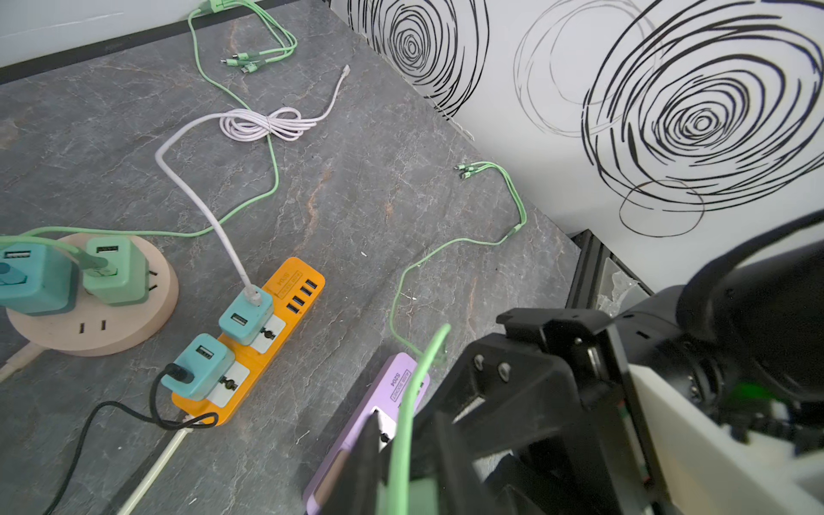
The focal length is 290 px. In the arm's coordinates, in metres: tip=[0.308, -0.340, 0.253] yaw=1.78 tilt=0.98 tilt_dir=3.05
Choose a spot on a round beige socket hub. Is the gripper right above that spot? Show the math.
Round beige socket hub: at (98, 329)
Where the gripper would land: (309, 418)
Gap right in the image ≈ -0.178 m
Gap up in the image ≈ 0.064 m
Image right, in the arm's axes = (cos(yaw), sin(yaw)) = (cos(1.78), sin(1.78)) = (-0.208, 0.978)
Image up, in the arm's axes = (-sin(yaw), cos(yaw)) = (-0.978, -0.208)
Move = gap right · image right + gap up · image up = -0.178 · (-0.208, 0.978) + 0.064 · (-0.978, -0.208) = (-0.026, -0.187) m
Goal = tip + move = (0.308, -0.340) + (-0.026, -0.187) = (0.282, -0.527) m
Length of the move = √((-0.026)² + (-0.187)²) = 0.189 m
Lined up (within 0.02 m)? 0.189 ≥ 0.02, so no
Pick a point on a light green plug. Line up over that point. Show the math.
Light green plug: at (121, 288)
Where the gripper would land: (309, 418)
Gap right in the image ≈ -0.157 m
Gap up in the image ≈ 0.087 m
Image right, in the arm's axes = (cos(yaw), sin(yaw)) = (cos(1.78), sin(1.78)) = (-0.208, 0.978)
Image up, in the arm's axes = (-sin(yaw), cos(yaw)) = (-0.978, -0.208)
Move = gap right · image right + gap up · image up = -0.157 · (-0.208, 0.978) + 0.087 · (-0.978, -0.208) = (-0.052, -0.172) m
Goal = tip + move = (0.308, -0.340) + (-0.052, -0.172) = (0.256, -0.512) m
Length of the move = √((-0.052)² + (-0.172)²) = 0.180 m
Lined up before moving (within 0.02 m)? 0.180 ≥ 0.02, so no
